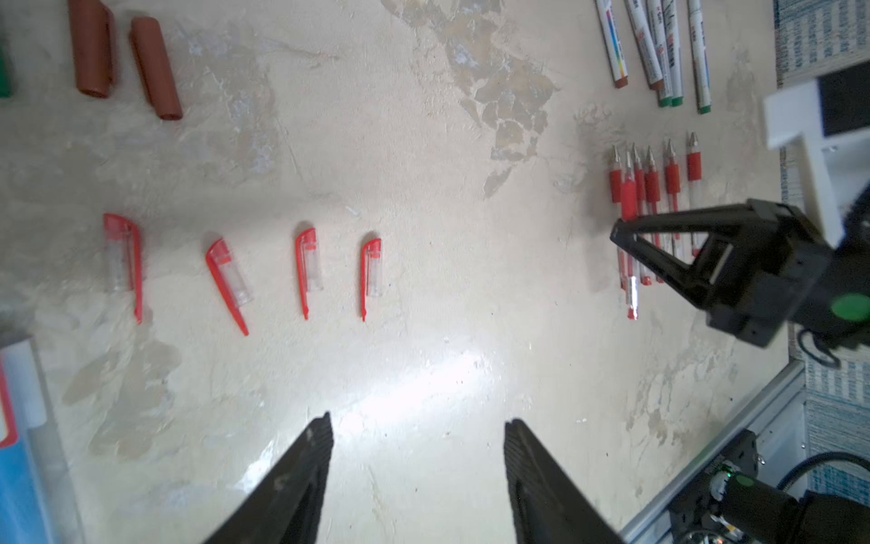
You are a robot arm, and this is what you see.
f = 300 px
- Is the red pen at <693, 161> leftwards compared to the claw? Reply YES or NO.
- NO.
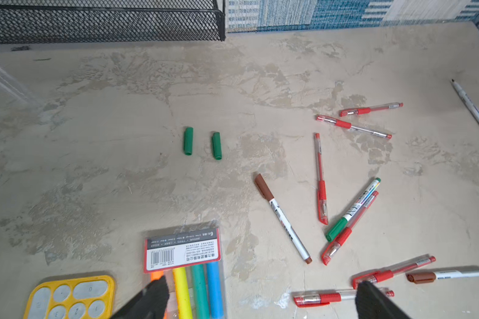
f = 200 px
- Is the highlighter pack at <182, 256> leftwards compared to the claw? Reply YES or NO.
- YES.
